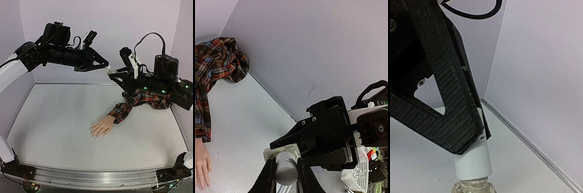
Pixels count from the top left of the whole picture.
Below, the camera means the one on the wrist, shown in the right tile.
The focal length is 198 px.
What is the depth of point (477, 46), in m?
0.824
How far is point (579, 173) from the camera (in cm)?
61.1
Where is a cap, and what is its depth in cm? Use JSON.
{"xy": [472, 162], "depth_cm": 8.3}
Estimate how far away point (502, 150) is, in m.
0.715
